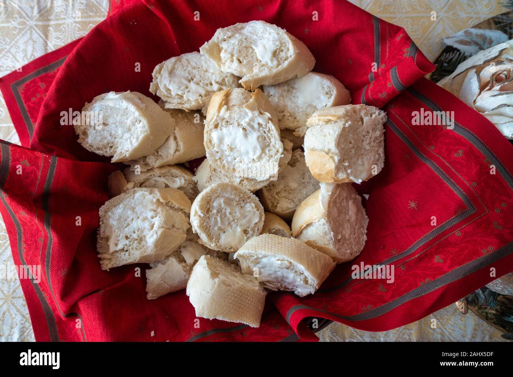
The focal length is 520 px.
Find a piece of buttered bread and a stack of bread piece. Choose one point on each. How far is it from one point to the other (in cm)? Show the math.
Piece of buttered bread: at (259, 53), depth ≈ 36.8 cm
Stack of bread piece: at (238, 175), depth ≈ 37.6 cm
Difference in the image plane ≈ 8.7 cm
Depth difference = 37.6 - 36.8 = 0.8 cm
Distance = √(difference in the image plane² + depth difference²) = √(8.7² + 0.8²) = 8.7 cm
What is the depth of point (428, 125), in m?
0.347
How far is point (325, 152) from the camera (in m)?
0.347
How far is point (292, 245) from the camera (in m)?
0.343
